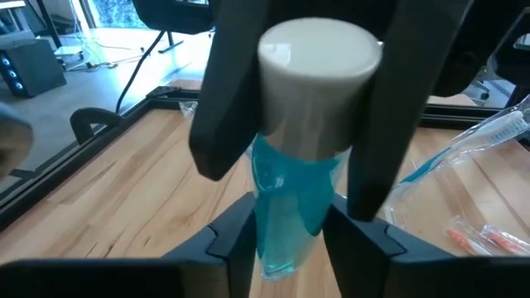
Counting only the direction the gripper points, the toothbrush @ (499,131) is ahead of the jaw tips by 118 mm.
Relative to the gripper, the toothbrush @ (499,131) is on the right.
